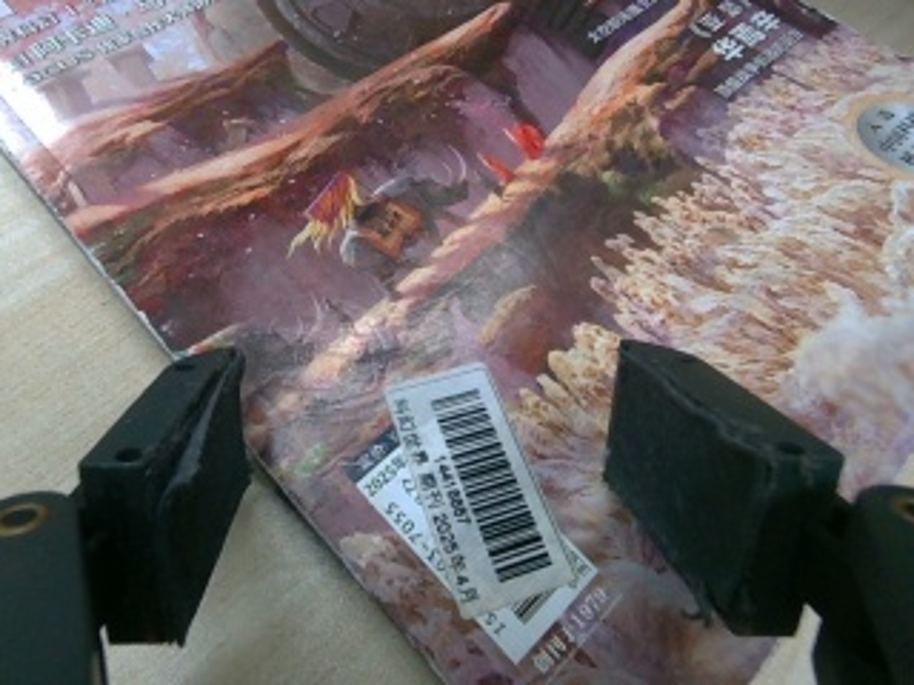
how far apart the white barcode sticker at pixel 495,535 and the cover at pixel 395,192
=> 2.9 inches.
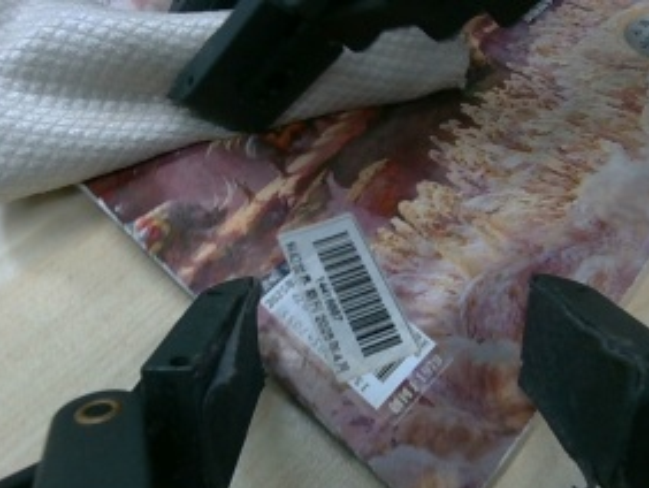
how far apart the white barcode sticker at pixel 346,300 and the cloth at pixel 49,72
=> 3.4 inches.
